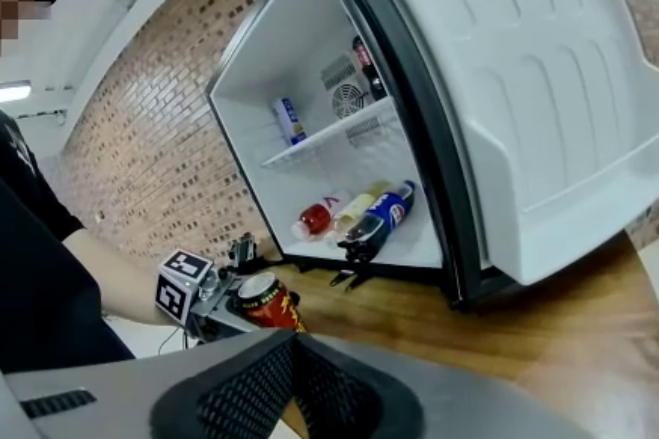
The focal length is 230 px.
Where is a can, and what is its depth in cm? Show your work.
Pixel: (263, 294)
Edges: (249, 318), (289, 297)
Apparent size = √((289 - 249)² + (318 - 297)²) = 45 px
Physical size ≈ 5.8 cm
Depth = focal length · physical size / apparent size = 230 · 5.8 / 45 = 29.6 cm
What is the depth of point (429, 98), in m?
0.165
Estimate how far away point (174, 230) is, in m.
1.884
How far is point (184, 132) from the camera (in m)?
1.416
